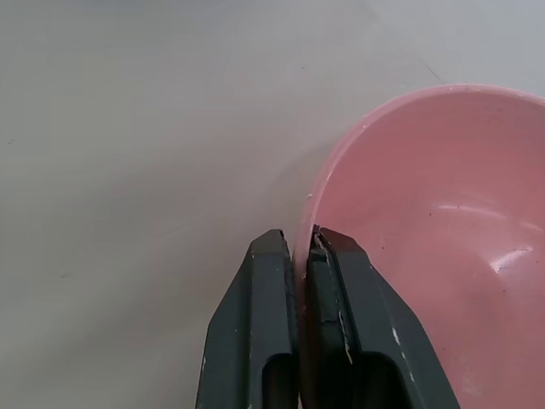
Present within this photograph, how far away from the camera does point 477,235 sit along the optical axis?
0.452 feet

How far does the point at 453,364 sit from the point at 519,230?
0.180ft

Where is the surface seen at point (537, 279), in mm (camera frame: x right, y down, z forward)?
(96, 27, 137)

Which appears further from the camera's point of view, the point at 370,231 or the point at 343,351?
the point at 370,231

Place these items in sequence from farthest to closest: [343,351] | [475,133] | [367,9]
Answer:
[367,9], [475,133], [343,351]

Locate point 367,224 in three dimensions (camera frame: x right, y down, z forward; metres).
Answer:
(0.032, 0.007, 0.127)

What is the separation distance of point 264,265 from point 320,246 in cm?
1.5

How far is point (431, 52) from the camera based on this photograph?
240 millimetres

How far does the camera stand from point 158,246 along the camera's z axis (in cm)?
12.3

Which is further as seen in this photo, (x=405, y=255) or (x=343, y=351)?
(x=405, y=255)

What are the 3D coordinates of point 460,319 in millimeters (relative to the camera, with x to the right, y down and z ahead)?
(65, 40, 132)

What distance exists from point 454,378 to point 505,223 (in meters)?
0.058

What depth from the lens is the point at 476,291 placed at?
0.135 metres

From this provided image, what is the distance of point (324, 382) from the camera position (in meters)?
0.063

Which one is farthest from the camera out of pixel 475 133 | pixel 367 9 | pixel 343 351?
pixel 367 9

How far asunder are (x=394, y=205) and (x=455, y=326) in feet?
0.154

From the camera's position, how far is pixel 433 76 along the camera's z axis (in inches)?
9.04

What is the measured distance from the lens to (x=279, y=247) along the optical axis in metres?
0.079

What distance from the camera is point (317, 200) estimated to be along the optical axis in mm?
90

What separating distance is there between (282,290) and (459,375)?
9.1 centimetres

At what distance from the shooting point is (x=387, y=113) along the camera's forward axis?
0.322ft

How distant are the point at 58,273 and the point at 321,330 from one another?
3.46 inches

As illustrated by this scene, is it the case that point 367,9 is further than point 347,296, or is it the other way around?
point 367,9
